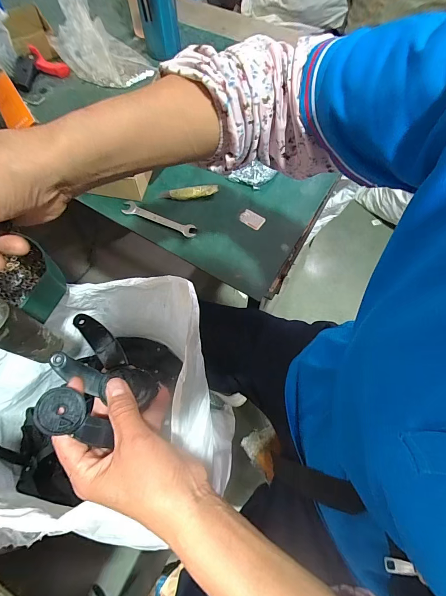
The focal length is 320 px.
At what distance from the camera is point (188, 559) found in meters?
0.206

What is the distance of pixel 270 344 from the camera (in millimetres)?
558

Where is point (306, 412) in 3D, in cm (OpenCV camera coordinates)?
(10.9, 14.9, 41.3)

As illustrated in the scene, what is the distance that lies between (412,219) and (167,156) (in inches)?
7.34

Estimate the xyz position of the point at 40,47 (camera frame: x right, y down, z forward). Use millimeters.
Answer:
(-347, -476, 602)

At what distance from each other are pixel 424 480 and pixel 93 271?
3.652ft

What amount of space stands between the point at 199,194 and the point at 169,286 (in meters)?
0.191

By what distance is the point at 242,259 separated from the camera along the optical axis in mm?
506

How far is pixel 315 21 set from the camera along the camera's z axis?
4.007 feet

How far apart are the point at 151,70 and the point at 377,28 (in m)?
0.579

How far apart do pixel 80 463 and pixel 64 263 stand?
1.095 meters

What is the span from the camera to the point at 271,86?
0.791 ft

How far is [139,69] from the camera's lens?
64.0cm

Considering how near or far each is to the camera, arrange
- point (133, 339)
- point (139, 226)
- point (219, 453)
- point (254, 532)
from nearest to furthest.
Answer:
point (254, 532), point (139, 226), point (133, 339), point (219, 453)

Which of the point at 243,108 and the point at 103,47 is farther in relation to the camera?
the point at 103,47

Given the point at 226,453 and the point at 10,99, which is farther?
the point at 226,453

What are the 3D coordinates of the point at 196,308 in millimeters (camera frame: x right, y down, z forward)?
(-33, 13, 403)

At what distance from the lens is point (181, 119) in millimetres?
230

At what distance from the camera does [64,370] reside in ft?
0.849

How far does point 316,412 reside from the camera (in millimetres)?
401

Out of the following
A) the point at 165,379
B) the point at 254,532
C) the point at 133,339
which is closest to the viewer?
the point at 254,532

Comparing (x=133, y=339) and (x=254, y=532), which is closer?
(x=254, y=532)

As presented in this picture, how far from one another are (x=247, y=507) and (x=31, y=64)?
95.2 centimetres
